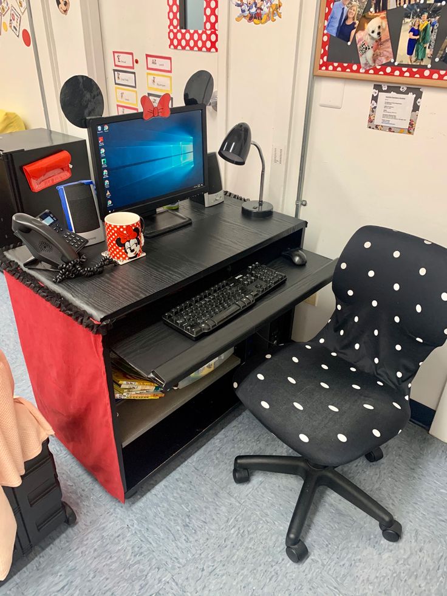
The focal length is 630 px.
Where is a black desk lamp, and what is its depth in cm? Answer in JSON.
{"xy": [239, 157], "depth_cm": 226.0}
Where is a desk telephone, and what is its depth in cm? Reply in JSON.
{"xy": [47, 239], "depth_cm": 196.3}
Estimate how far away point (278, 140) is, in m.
2.621
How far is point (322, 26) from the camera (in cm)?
229.9
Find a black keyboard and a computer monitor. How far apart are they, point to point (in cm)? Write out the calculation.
Black keyboard: at (223, 301), depth ≈ 211.0 cm
Computer monitor: at (149, 162), depth ≈ 224.4 cm
Offset across the image ≈ 55.6 cm
Depth offset = 224.4 - 211.0 = 13.4 cm
Distance = √(offset across the image² + depth offset²) = √(55.6² + 13.4²) = 57.2 cm
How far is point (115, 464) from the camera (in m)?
2.170
